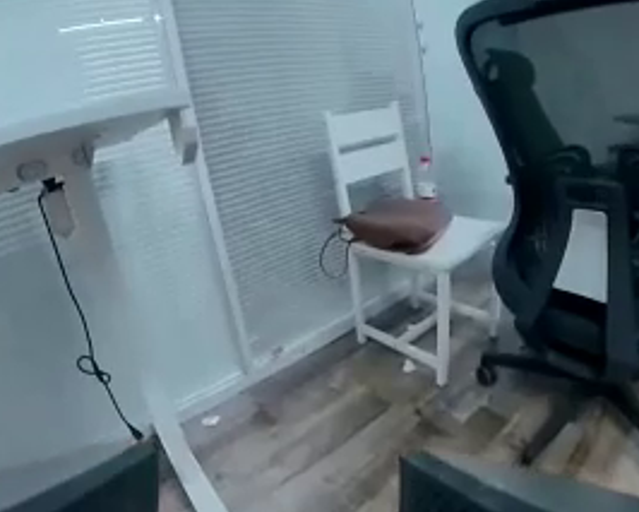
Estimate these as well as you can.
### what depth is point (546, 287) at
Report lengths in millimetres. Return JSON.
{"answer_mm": 643}

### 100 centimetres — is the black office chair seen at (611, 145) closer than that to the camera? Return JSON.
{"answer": true}

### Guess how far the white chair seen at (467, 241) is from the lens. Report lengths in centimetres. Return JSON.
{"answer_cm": 108.8}

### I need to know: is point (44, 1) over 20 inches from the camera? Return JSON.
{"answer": true}

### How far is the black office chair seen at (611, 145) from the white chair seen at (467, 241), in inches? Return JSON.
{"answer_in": 22.6}

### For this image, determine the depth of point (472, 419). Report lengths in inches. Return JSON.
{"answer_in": 38.0}

